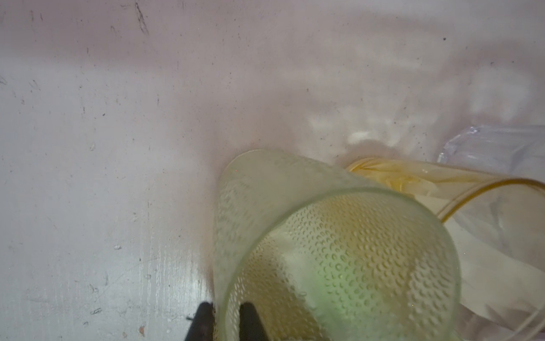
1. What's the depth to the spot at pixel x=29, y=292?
166 mm
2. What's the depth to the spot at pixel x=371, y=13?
191 mm
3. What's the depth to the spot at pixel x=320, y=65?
189 mm
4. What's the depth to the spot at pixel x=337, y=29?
187 mm
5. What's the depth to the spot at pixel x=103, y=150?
159 mm
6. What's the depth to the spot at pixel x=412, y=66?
208 mm
